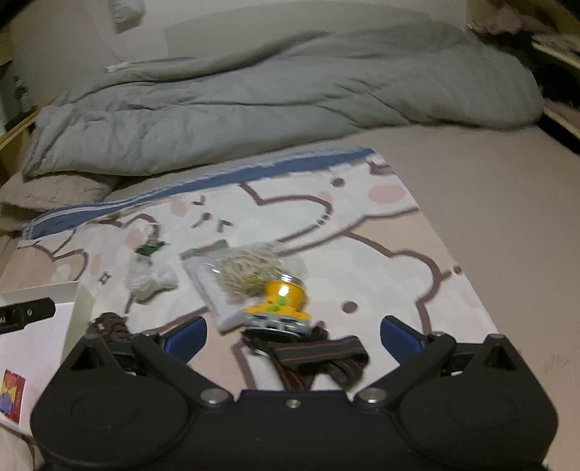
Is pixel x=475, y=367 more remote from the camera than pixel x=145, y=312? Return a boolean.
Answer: false
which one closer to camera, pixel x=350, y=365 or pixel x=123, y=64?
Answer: pixel x=350, y=365
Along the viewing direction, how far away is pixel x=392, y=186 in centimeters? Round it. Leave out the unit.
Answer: 45
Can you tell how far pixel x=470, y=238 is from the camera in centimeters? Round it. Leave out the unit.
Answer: 38
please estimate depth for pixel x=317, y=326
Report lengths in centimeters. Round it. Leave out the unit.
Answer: 28
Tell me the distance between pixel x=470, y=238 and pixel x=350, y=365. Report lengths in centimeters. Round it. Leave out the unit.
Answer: 30
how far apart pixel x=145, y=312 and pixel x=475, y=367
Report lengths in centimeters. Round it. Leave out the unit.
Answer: 40
